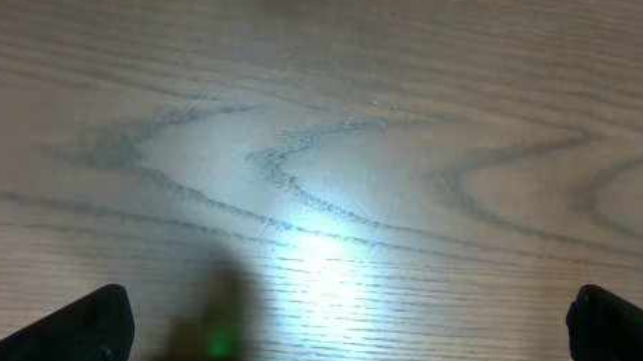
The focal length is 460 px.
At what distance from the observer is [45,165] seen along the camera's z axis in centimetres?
27.7

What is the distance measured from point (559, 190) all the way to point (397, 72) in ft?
0.45

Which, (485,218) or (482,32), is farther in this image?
(485,218)

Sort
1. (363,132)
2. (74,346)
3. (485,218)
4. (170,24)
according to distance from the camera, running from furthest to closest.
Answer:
(485,218) → (363,132) → (170,24) → (74,346)

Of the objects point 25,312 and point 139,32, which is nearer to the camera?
point 139,32

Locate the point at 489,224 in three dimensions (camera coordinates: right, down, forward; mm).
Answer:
(113, 29, 301)

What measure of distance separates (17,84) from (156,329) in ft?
0.57

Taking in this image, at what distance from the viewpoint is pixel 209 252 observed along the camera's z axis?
300mm

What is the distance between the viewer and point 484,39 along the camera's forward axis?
0.849 ft

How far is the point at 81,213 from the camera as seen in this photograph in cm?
28.8

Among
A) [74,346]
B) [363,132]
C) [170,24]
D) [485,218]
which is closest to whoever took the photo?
[74,346]

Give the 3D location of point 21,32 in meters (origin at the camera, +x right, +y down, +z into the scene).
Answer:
(-0.163, -0.081, 0.251)

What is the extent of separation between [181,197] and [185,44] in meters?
0.09

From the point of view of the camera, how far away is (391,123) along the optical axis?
0.28 meters

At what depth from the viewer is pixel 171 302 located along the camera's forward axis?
0.31 meters

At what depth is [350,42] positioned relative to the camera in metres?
0.26

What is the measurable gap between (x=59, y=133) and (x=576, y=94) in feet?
1.02

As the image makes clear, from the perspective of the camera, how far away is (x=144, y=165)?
27.9cm

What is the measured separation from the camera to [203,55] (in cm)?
25.8

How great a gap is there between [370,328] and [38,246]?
22.2cm

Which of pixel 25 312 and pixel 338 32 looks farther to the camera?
pixel 25 312

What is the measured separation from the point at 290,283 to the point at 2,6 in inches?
9.07

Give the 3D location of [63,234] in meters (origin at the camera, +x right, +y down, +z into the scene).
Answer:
(-0.159, 0.033, 0.292)
